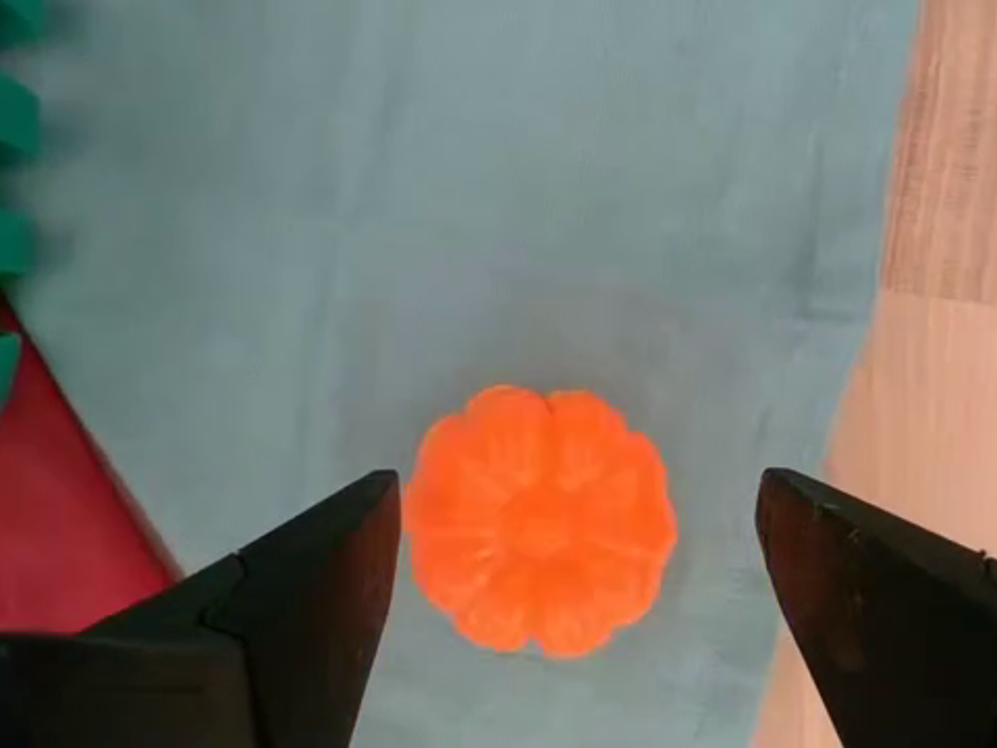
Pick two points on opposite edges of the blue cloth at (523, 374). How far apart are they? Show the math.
True size ≈ 17.9 cm
Endpoints: (55, 374), (848, 374)
Apparent size = 848 - 55 = 793 px
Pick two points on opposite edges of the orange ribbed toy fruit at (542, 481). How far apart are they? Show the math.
True size ≈ 4.4 cm
Endpoints: (531, 643), (549, 394)
Apparent size = √((549 - 531)² + (643 - 394)²) = 250 px
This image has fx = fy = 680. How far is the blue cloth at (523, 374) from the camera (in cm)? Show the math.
Distance from the camera = focal length × true size / apparent size = 680 × 17.9 / 793 = 15.3 cm
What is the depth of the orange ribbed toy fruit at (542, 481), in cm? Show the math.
Distance from the camera = focal length × true size / apparent size = 680 × 4.4 / 250 = 12.0 cm
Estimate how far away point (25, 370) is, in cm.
15.6
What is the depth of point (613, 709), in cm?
15.4
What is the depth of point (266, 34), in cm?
14.7
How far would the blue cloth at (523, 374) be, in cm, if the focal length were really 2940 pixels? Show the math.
Distance from the camera = focal length × true size / apparent size = 2940 × 17.9 / 793 = 66.4 cm
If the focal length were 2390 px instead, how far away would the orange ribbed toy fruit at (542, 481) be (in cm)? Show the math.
Distance from the camera = focal length × true size / apparent size = 2390 × 4.4 / 250 = 42.1 cm
